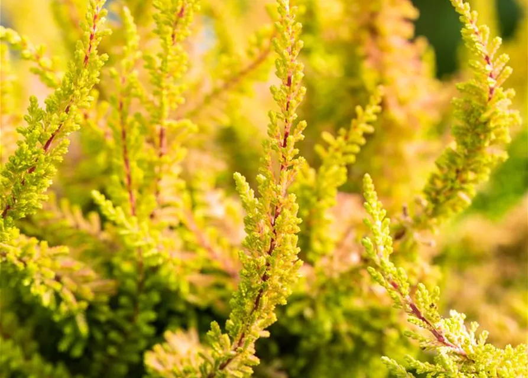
The picture puts the spot at pixel (x=456, y=191) at a depth of 0.158 metres.
From the camera's viewpoint, the closer of the upright sprig at pixel (x=332, y=176) and the spot at pixel (x=278, y=275) is the spot at pixel (x=278, y=275).
The z-distance from the camera to the thin red stalk at pixel (x=162, y=127) is 0.162 metres.
Of the spot at pixel (x=381, y=11) and the spot at pixel (x=479, y=162), the camera is farther from the spot at pixel (x=381, y=11).
